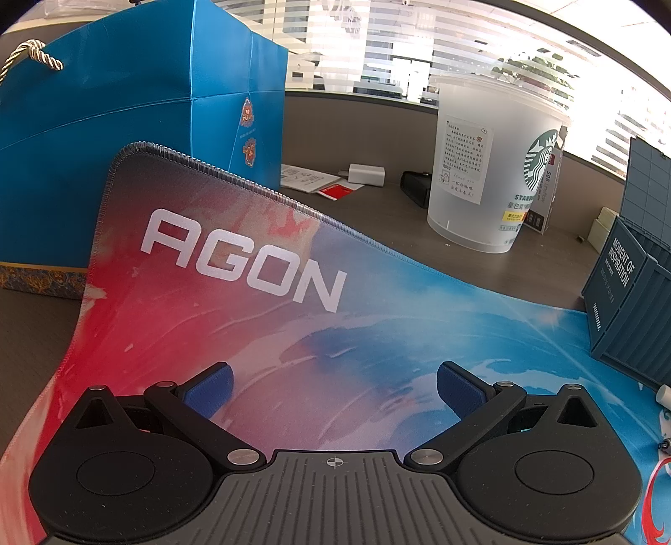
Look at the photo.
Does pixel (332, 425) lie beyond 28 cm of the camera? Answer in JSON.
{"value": false}
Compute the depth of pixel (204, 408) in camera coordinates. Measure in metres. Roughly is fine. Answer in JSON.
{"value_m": 0.10}
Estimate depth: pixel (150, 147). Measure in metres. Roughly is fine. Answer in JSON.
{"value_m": 0.12}
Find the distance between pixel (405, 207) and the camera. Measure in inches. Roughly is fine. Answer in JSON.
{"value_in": 16}
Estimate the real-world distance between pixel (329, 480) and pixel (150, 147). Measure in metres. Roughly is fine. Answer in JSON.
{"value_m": 0.15}
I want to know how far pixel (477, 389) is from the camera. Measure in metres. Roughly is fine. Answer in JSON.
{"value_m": 0.10}
